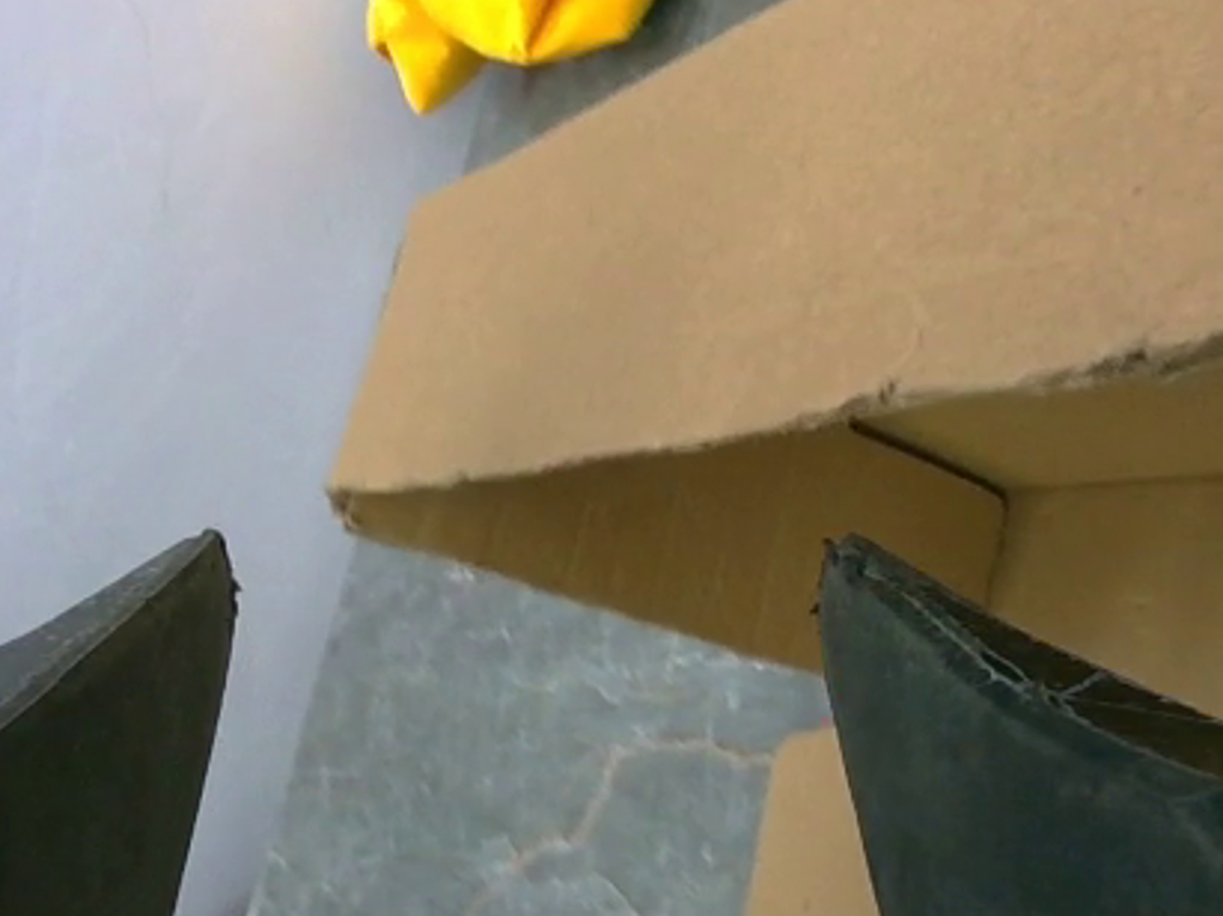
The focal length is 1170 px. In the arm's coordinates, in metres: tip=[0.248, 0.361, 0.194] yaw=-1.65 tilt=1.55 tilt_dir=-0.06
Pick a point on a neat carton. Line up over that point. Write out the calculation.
Neat carton: pixel (1048, 260)
Going straight down, the gripper lands at: (520, 566)
Offset right in the image: about 0.075 m
Offset up in the image: about -0.007 m (as if seen from straight overhead; perspective puts the point's pixel above the landing spot)
Image right, in the arm's axes = (cos(yaw), sin(yaw)) = (cos(-1.65), sin(-1.65)) = (-0.079, -0.997)
Image up, in the arm's axes = (-sin(yaw), cos(yaw)) = (0.997, -0.079)
Move = offset right * image right + offset up * image up = 0.075 * (-0.079, -0.997) + (-0.007) * (0.997, -0.079) = (-0.013, -0.074) m
Target = tip + move = (0.248, 0.361) + (-0.013, -0.074) = (0.235, 0.287) m
Length of the move = sqrt((-0.013)^2 + (-0.074)^2) = 0.075 m
Lined up before the move (within 0.02 m)? 0.075 >= 0.02, so no
